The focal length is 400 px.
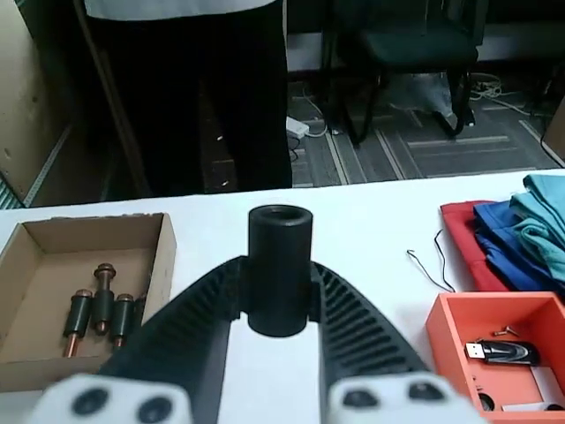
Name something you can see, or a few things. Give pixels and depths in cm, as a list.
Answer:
- orange tray [488,317]: 35.8 cm
- black sleeve [280,233]: 12.7 cm

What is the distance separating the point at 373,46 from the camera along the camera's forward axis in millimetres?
1463

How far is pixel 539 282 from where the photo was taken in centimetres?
35.5

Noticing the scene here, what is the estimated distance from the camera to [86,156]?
1582mm

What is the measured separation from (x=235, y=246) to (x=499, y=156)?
1450mm

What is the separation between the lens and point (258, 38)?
79.1cm

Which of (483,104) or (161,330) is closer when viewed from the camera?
(161,330)

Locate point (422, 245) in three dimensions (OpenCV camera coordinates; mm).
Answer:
(146, 37, 441)

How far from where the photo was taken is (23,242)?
405mm

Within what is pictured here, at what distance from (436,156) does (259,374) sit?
142.4cm

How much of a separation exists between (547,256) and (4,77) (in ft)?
4.565

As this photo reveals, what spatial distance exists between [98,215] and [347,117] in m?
1.412

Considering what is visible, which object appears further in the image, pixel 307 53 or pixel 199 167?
pixel 307 53

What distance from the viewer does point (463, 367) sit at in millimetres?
297

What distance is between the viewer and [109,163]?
5.637 feet

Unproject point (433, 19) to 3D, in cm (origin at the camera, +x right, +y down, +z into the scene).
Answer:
(57.1, -77.2, 160.5)

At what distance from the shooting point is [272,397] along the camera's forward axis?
33.0 centimetres

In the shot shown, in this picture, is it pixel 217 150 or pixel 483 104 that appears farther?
pixel 483 104
